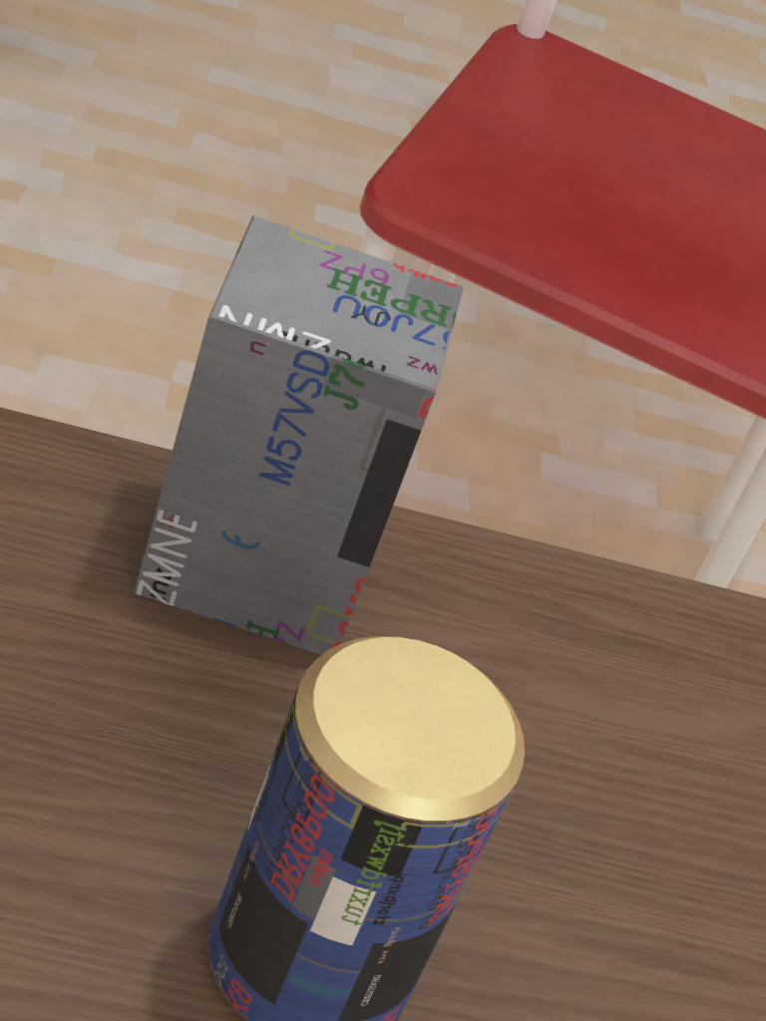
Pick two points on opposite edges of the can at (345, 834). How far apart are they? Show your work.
Physical size ≈ 6.4 cm
Edge pixels: (256, 802), (468, 879)
Size in pixels = sqrt((468 - 256)^2 + (879 - 802)^2) = 226 px
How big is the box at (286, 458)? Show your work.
Physical size ≈ 14.4 cm
Edge pixels: (232, 624), (356, 251)
Size in pixels = sqrt((356 - 232)^2 + (624 - 251)^2) = 393 px
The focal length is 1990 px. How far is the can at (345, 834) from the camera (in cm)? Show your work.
Depth = focal length * physical size / size in pixels = 1990 * 6.4 / 226 = 56.4 cm
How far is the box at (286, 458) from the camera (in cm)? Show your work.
Depth = focal length * physical size / size in pixels = 1990 * 14.4 / 393 = 72.9 cm
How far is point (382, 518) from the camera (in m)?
0.681
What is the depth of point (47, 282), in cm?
220.5
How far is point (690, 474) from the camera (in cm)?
227.1
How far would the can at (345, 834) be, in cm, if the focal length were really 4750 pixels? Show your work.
Depth = focal length * physical size / size in pixels = 4750 * 6.4 / 226 = 134.5 cm
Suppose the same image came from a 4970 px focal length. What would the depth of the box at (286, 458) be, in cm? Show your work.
Depth = focal length * physical size / size in pixels = 4970 * 14.4 / 393 = 182.1 cm
